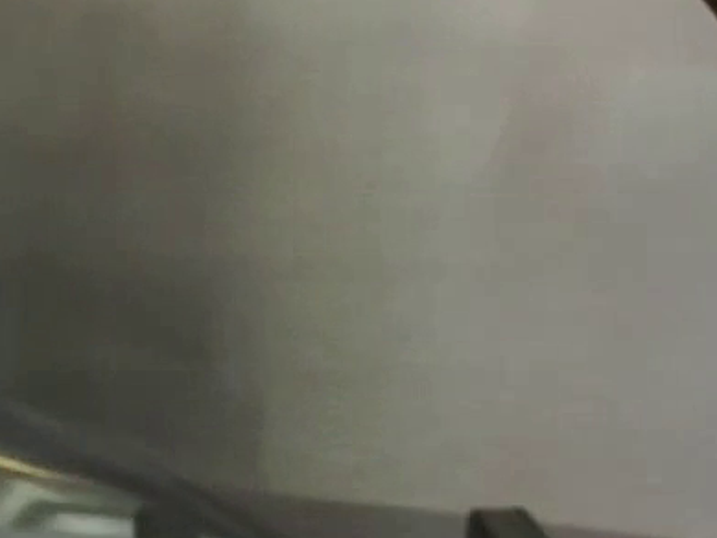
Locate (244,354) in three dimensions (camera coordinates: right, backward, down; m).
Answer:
(-0.027, -0.315, 0.020)

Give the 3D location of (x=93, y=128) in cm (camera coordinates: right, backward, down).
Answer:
(-7.3, -37.2, -3.9)

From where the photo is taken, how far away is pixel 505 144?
42.1 centimetres

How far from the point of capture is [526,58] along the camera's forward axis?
18.52 inches

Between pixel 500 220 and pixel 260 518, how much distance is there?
14.1 centimetres

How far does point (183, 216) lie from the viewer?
1.150 ft

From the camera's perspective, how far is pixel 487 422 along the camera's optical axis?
0.319 meters

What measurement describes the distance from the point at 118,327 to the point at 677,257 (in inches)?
6.49

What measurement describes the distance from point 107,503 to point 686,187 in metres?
0.226

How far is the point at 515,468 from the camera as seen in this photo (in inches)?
12.19

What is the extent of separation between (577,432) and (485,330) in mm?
36

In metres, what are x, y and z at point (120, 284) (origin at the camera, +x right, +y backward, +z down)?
(-0.057, -0.322, 0.003)

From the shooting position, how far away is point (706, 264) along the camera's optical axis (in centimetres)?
39.7

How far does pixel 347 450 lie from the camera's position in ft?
0.980

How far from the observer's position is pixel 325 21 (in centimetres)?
45.8

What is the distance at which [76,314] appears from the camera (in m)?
0.309
